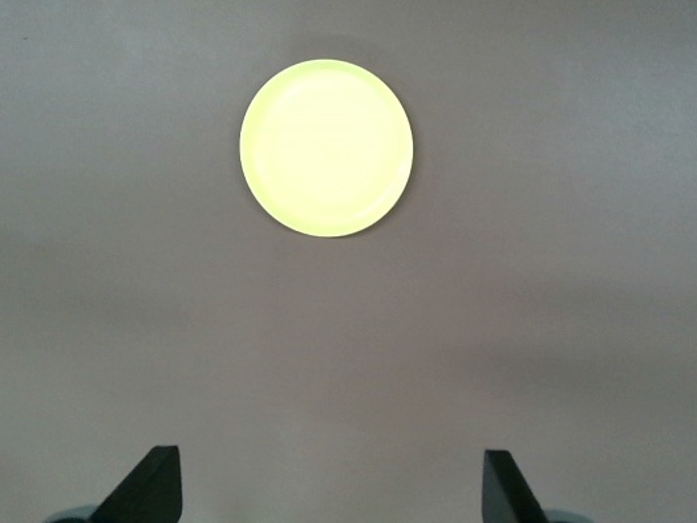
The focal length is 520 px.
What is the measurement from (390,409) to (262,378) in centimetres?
16.4

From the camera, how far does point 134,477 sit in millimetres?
131

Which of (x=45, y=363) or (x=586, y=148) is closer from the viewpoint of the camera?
(x=586, y=148)

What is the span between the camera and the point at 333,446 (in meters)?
0.650

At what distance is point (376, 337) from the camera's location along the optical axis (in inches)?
24.19

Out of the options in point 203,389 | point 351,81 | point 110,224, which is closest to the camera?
point 351,81

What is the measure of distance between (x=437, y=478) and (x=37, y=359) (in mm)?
526

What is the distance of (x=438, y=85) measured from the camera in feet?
1.800

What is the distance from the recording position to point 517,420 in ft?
2.054

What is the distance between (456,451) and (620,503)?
23.0 centimetres

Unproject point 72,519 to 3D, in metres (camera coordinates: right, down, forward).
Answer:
(-0.062, 0.058, 0.115)

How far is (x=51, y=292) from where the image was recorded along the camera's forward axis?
24.70 inches

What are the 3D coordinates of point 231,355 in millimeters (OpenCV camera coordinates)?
(-142, 115, 631)

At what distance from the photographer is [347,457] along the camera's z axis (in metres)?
0.652

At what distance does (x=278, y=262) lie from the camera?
1.976ft

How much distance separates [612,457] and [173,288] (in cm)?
58.5

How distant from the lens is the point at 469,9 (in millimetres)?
530

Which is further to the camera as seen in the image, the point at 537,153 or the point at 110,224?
the point at 110,224

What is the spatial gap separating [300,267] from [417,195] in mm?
157

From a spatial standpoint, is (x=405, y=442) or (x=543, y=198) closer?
(x=543, y=198)

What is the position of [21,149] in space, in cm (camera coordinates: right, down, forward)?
(-36.6, -12.6, 59.2)

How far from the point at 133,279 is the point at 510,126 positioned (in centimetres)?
46.6

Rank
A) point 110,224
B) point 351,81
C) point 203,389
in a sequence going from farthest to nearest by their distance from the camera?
point 203,389 → point 110,224 → point 351,81
